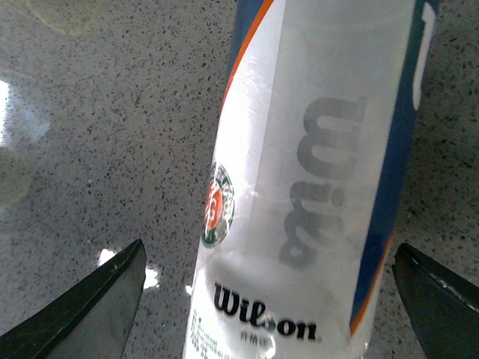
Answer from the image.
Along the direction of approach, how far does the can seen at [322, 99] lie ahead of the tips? 0.2 in
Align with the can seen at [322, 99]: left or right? right
